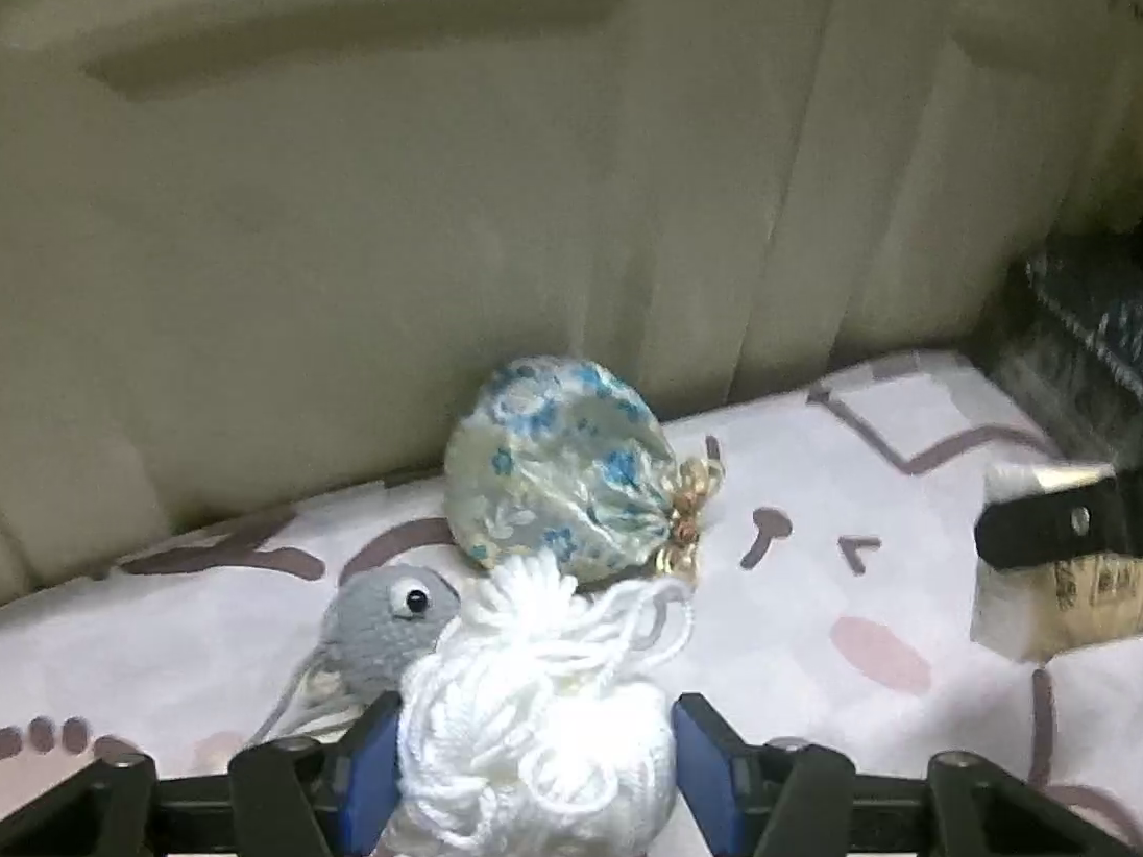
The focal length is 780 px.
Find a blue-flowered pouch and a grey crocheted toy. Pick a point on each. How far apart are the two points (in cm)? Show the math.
Blue-flowered pouch: at (561, 479), depth ≈ 29.4 cm
Grey crocheted toy: at (389, 625), depth ≈ 24.2 cm
Offset across the image ≈ 7.4 cm
Depth offset = 29.4 - 24.2 = 5.2 cm
Total distance = √(offset across the image² + depth offset²) = √(7.4² + 5.2²) = 9.0 cm
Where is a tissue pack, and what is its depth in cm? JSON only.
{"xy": [1067, 604], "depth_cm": 18.5}
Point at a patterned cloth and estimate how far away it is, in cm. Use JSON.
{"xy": [879, 708], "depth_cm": 27.7}
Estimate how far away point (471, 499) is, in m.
0.294
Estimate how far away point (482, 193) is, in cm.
24.9
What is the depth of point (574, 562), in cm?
29.6
